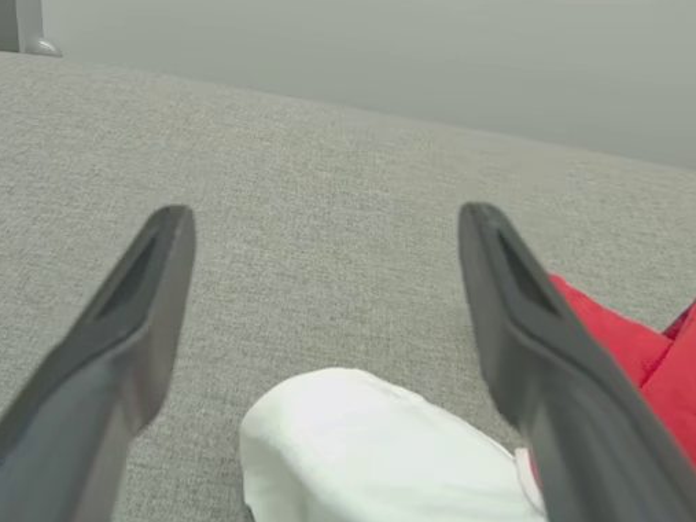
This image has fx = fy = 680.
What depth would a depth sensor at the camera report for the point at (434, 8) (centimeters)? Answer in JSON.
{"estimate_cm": 62.5}
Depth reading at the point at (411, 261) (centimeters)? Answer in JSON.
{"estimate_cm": 31.9}
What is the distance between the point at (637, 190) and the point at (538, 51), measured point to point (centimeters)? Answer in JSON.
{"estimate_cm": 26.5}
